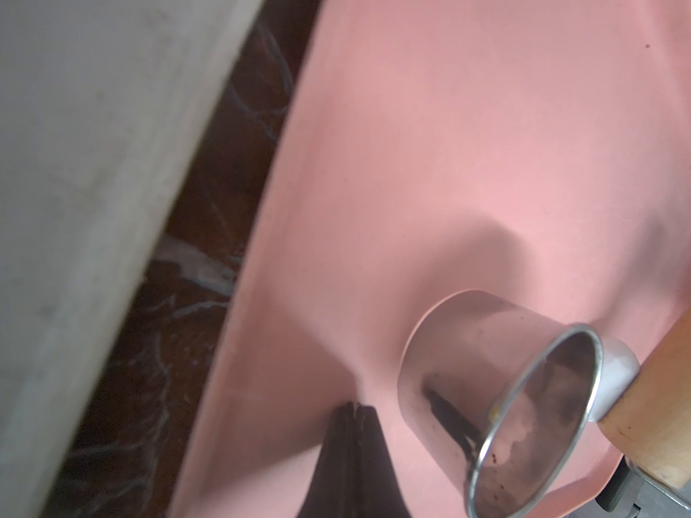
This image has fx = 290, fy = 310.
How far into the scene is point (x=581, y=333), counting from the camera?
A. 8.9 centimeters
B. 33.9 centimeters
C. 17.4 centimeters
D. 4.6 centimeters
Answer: A
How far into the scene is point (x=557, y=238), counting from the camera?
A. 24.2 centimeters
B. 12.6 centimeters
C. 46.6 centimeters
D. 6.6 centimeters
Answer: B
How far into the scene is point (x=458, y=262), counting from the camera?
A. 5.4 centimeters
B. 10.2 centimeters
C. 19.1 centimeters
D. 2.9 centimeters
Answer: B
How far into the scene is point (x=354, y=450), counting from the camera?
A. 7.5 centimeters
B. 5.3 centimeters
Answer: A
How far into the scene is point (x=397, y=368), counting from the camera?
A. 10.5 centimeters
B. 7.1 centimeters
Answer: A
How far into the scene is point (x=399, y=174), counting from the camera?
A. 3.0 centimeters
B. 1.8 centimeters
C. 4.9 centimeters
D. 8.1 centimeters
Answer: D
